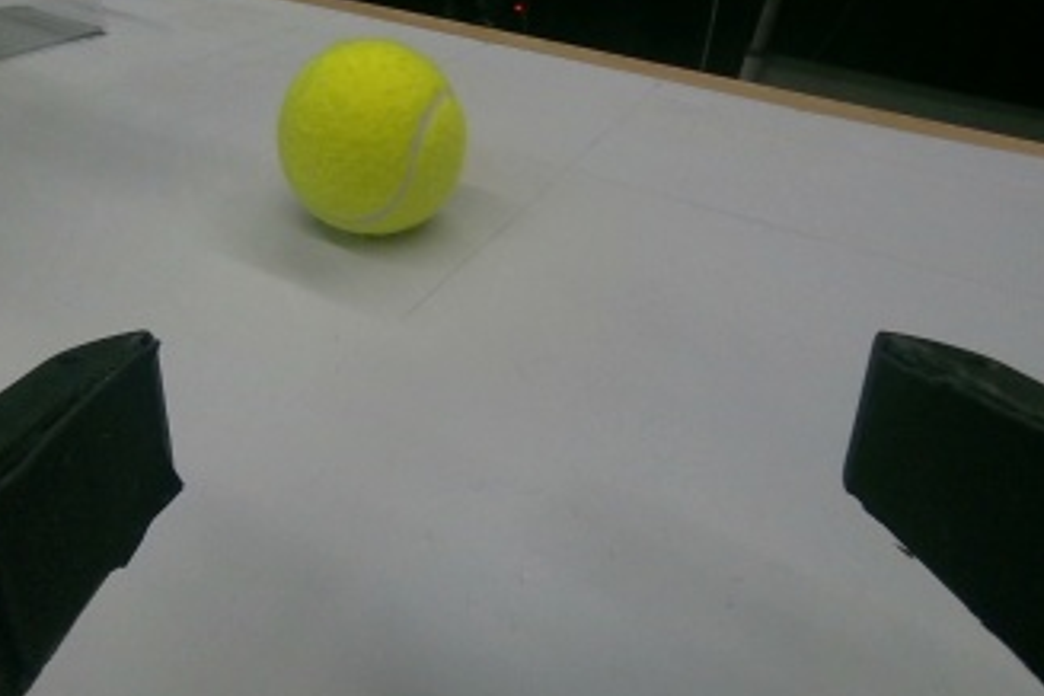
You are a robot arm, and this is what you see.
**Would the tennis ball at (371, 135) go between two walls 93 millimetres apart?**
Yes

